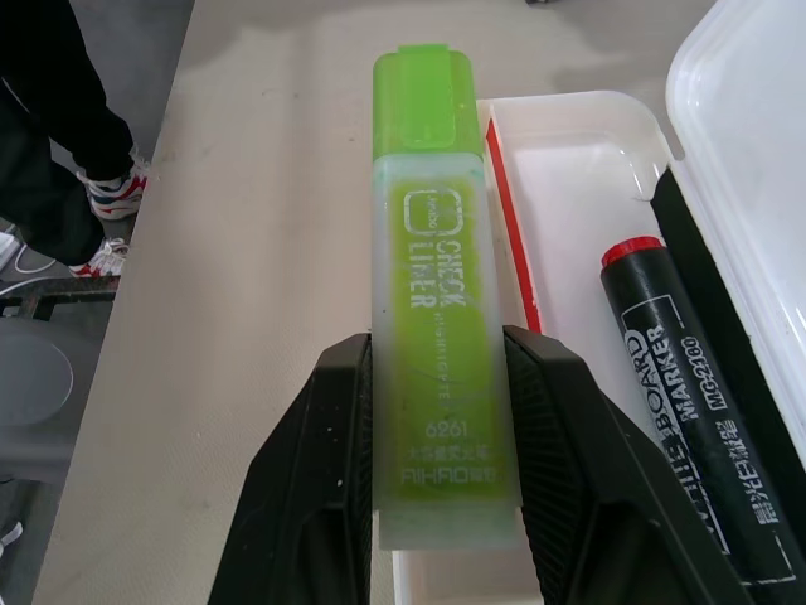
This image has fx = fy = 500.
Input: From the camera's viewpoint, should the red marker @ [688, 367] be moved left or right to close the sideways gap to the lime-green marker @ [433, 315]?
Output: Left.
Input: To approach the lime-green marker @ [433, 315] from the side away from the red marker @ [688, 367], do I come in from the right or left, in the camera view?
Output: Left.
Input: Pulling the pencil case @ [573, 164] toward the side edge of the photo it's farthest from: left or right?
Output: Left.
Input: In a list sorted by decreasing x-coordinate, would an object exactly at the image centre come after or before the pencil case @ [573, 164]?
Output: After.
